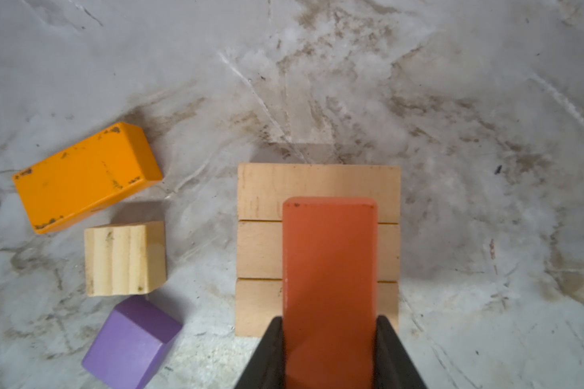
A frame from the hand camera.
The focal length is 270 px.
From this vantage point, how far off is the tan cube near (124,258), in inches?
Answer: 4.9 in
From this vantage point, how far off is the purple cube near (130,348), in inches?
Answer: 4.8 in
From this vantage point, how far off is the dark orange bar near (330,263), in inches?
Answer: 3.3 in
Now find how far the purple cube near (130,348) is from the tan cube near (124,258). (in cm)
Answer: 3.8 cm
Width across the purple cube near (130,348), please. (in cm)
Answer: 3.1 cm
